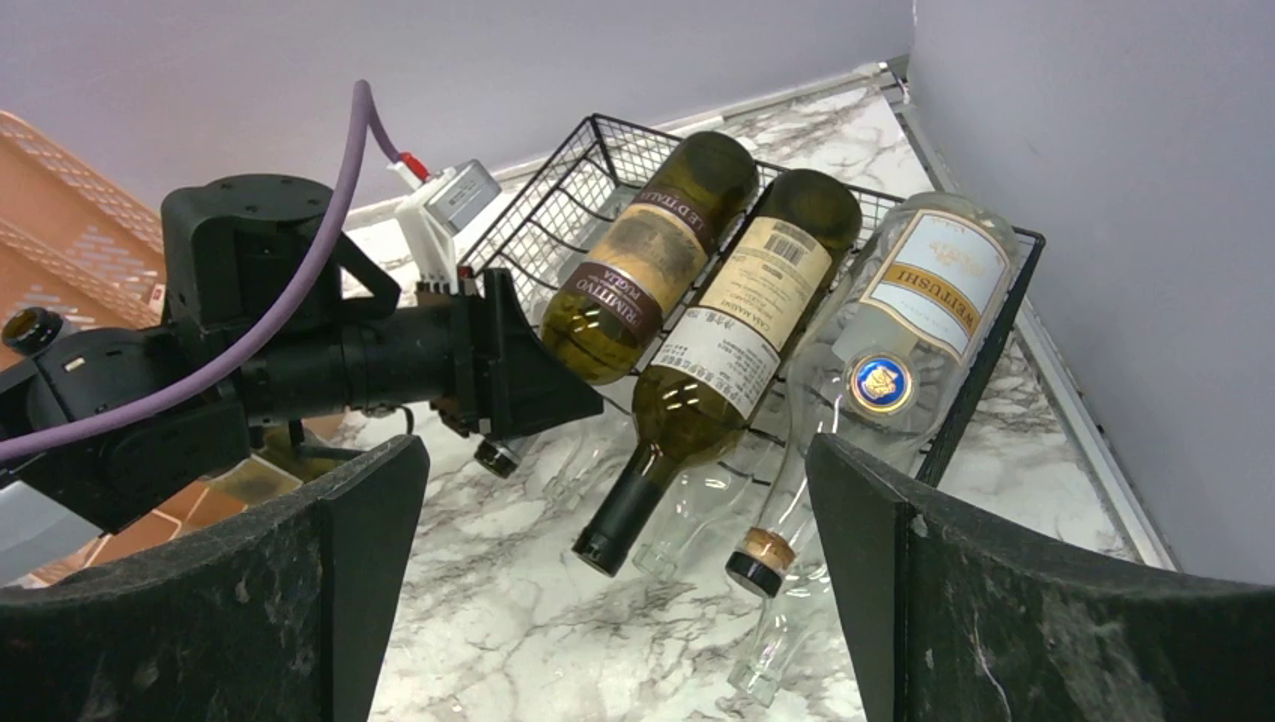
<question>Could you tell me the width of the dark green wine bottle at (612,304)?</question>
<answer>6.6 cm</answer>
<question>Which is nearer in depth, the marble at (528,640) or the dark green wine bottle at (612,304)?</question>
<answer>the dark green wine bottle</answer>
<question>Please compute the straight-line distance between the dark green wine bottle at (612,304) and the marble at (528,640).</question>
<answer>27.0 cm</answer>
